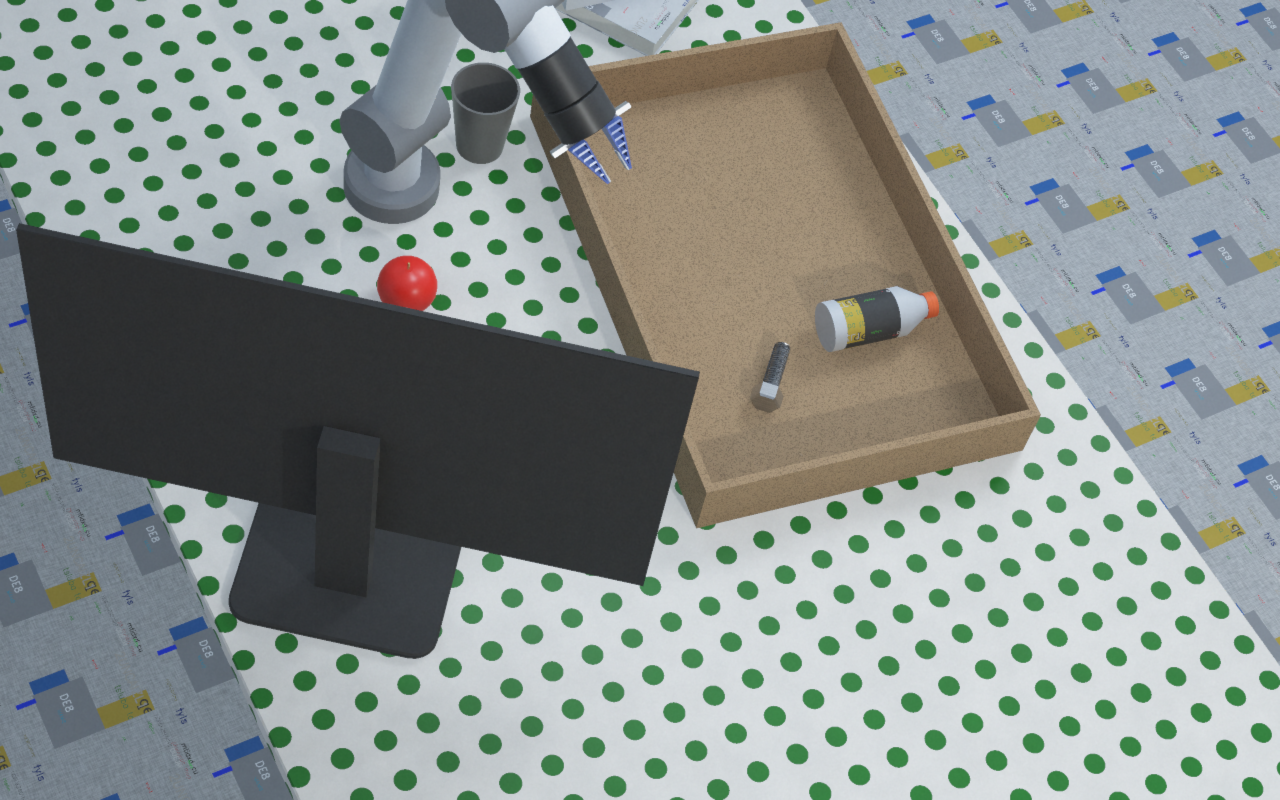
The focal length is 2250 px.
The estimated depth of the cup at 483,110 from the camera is 2.7 metres.
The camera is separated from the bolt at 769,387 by 2.5 metres.
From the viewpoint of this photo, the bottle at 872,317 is 2.6 metres away.
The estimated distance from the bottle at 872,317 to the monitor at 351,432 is 0.7 metres.
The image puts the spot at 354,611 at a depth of 2.3 metres.
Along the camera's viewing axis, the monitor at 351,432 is 2.1 metres out.
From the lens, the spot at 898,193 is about 2.7 metres away.
